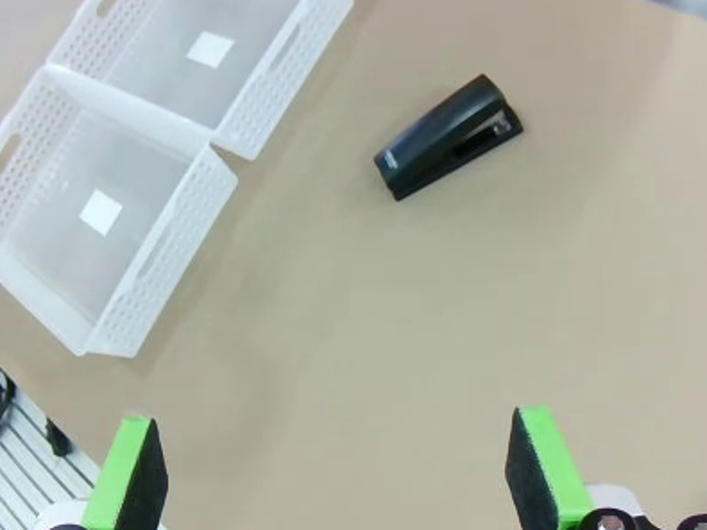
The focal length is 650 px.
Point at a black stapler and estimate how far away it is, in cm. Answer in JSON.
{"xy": [471, 122], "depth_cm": 47.4}
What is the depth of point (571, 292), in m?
0.449
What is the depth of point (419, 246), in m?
0.507
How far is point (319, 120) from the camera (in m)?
0.584
